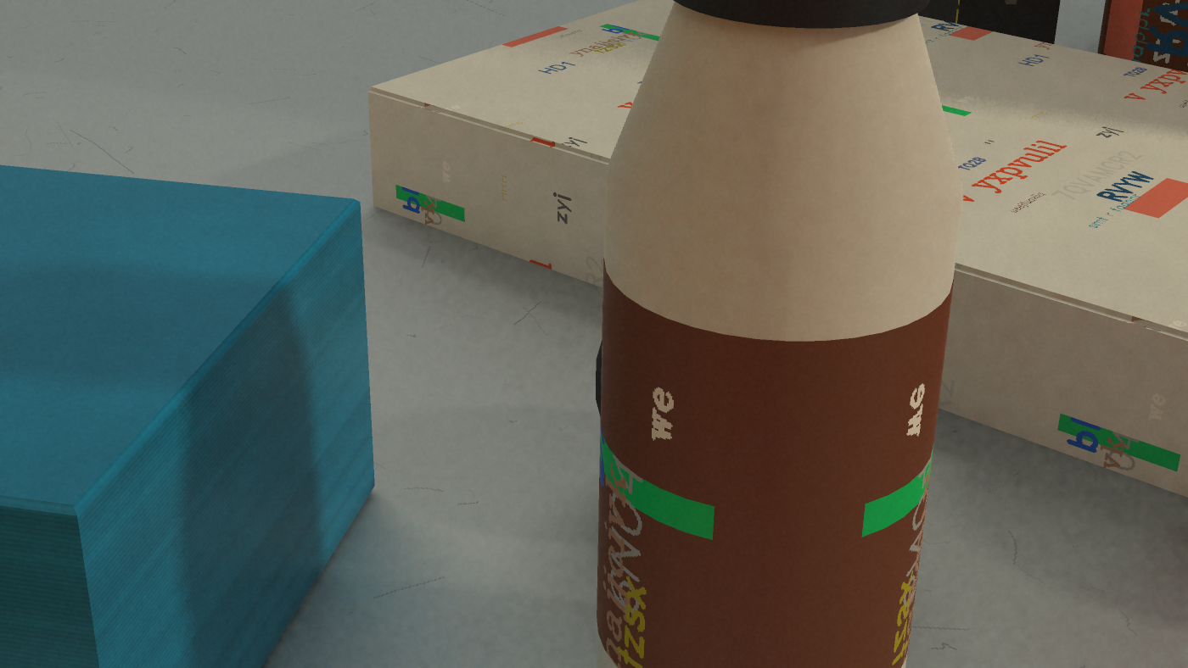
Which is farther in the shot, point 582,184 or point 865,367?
point 582,184

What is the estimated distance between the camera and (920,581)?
0.264m

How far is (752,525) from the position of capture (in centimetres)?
19.7

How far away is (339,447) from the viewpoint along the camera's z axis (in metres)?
0.265

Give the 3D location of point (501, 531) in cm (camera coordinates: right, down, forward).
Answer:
(-1.5, 3.3, 27.6)

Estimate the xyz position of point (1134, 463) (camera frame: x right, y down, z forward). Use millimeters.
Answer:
(95, 23, 292)

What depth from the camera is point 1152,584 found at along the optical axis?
265 mm

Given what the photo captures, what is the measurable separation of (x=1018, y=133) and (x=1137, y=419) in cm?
9.7

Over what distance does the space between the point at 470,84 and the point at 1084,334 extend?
0.163 m

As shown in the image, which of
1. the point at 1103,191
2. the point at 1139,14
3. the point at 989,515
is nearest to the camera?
the point at 989,515

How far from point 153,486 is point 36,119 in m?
0.283

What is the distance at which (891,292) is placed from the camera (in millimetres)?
187

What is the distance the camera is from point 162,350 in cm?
21.4

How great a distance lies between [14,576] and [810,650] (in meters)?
0.094

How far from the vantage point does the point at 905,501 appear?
20.4 centimetres

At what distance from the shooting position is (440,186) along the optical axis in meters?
0.383

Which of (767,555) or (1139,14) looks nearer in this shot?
(767,555)

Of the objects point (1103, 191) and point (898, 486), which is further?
point (1103, 191)

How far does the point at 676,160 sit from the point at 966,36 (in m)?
0.268

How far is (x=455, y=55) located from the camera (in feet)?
1.674

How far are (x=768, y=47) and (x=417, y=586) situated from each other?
0.118 metres

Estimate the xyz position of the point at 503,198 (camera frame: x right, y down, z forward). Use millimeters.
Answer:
(-20, -30, 371)

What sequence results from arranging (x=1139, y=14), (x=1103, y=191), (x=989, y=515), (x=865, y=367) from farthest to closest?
(x=1139, y=14) > (x=1103, y=191) > (x=989, y=515) > (x=865, y=367)
